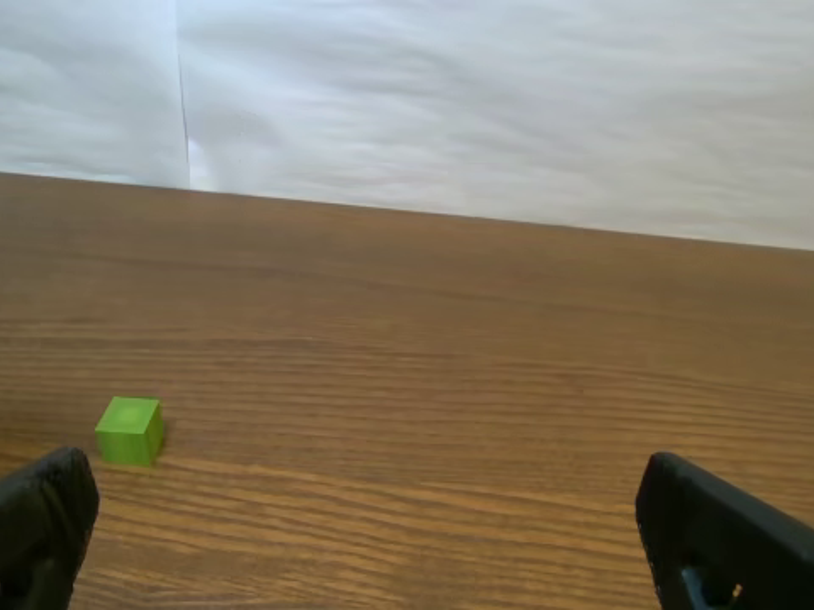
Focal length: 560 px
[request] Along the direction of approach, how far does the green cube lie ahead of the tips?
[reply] 15.9 centimeters
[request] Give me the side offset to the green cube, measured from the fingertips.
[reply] Left by 12.9 centimeters
